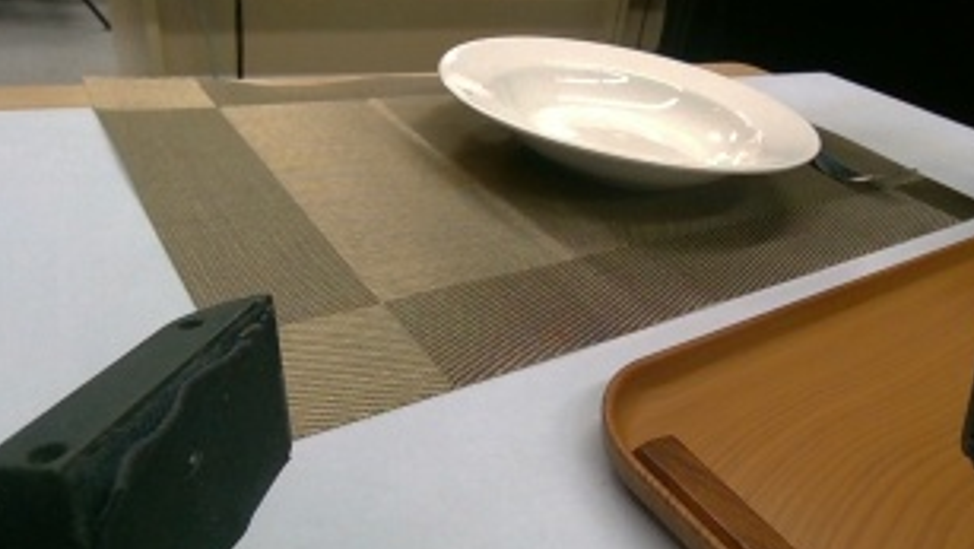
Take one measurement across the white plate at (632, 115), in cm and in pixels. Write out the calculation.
True size: about 19.7 cm
Edges: (438, 69), (804, 161)
Apparent size = sqrt((804 - 438)^2 + (161 - 69)^2) = 377 px
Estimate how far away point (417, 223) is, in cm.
29.5
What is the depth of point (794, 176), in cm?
43.0
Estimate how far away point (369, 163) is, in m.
0.34
